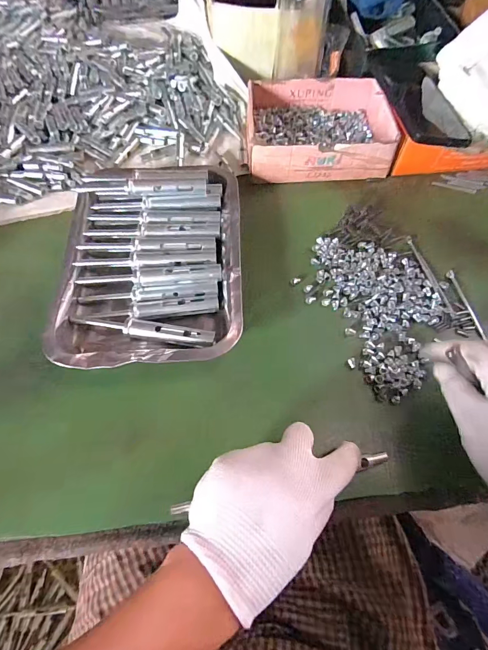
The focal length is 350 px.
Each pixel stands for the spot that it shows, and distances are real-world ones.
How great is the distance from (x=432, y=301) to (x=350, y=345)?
10.0cm

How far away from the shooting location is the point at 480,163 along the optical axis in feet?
1.377

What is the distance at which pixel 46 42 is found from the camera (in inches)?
22.14

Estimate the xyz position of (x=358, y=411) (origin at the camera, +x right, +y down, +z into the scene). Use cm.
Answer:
(10.7, 8.0, 32.2)

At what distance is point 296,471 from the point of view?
0.233 metres

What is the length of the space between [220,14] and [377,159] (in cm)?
29.4

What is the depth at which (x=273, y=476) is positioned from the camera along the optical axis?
8.95 inches

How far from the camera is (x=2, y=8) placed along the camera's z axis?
2.013ft

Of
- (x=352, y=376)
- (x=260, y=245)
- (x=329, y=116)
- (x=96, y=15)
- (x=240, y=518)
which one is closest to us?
(x=240, y=518)

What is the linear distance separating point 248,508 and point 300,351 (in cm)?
16.8

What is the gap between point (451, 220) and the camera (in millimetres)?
413

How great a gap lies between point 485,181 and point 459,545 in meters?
0.492

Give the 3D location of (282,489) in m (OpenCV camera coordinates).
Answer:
(0.025, 0.106, 0.223)

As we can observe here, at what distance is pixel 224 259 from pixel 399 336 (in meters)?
0.194

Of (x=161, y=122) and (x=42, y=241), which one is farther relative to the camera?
(x=161, y=122)

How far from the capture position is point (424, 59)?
0.452 m

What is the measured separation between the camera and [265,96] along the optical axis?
46.3 cm

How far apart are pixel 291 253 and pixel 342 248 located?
5.7 cm

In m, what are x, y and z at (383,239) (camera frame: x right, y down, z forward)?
(0.159, -0.097, 0.396)

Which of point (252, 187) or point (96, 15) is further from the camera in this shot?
point (96, 15)

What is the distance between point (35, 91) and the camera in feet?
1.700

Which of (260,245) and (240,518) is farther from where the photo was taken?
(260,245)

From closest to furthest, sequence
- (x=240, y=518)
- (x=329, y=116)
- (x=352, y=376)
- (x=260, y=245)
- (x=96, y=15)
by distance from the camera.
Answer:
(x=240, y=518) → (x=352, y=376) → (x=260, y=245) → (x=329, y=116) → (x=96, y=15)
